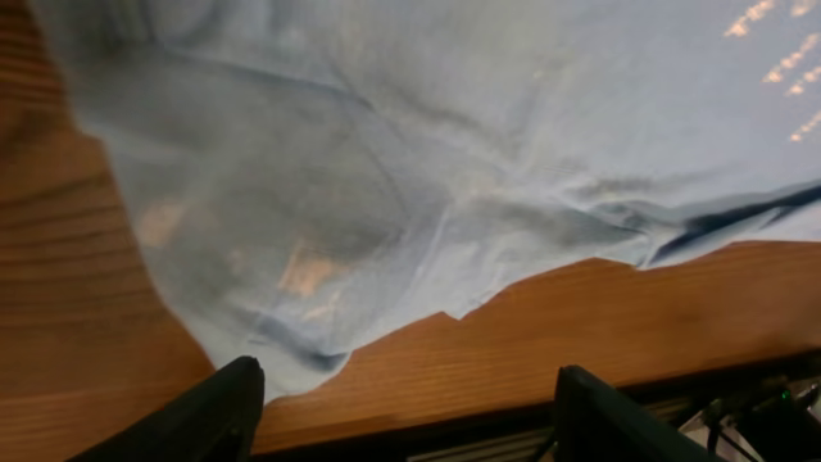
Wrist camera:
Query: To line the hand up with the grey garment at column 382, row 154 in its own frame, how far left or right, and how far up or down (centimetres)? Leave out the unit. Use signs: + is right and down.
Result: (-0.9, -3.4)
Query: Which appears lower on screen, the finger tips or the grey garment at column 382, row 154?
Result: the finger tips
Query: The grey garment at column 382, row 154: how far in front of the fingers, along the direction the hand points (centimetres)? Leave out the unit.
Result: 6.7
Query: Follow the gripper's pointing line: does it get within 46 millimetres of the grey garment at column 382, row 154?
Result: yes
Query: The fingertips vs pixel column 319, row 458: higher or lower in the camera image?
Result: higher
